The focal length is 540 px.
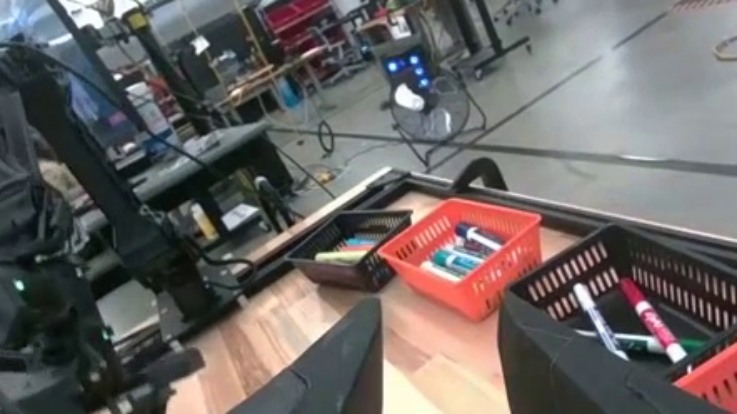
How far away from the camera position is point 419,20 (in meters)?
4.11

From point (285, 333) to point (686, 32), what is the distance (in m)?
3.72

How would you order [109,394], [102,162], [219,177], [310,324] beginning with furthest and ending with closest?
[219,177] > [102,162] > [310,324] > [109,394]

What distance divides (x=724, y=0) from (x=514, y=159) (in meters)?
2.05

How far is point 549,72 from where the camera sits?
12.995ft

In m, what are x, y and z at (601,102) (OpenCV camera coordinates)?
(1.338, -0.599, 3.070)

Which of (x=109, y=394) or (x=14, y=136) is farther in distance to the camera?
(x=14, y=136)

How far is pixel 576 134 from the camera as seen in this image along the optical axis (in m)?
2.85

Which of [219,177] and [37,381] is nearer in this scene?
[37,381]

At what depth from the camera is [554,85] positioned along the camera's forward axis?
3664 mm

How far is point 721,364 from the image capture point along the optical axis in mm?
272

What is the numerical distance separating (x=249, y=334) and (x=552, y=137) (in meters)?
2.60

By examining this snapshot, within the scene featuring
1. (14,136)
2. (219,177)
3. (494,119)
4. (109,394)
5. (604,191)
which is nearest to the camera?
(109,394)

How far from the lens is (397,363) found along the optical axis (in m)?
0.49

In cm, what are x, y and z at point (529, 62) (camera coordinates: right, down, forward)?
(131.8, -117.9, 440.4)

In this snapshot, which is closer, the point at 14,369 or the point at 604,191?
the point at 14,369

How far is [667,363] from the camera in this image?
350 millimetres

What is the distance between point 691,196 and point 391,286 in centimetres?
175.2

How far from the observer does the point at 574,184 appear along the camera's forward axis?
2400mm

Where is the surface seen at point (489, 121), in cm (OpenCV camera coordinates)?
(82.2, -58.1, 365.9)

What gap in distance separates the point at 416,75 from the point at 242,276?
3.07m

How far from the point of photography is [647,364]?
355 mm

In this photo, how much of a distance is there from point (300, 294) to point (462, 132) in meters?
3.07
